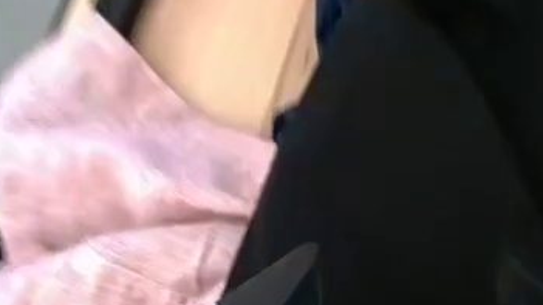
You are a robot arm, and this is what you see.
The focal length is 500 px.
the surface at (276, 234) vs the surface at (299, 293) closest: surface at (299, 293)
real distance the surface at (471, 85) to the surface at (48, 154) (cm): 19.3
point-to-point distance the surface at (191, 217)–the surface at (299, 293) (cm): 16.4
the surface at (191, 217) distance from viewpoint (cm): 23.8
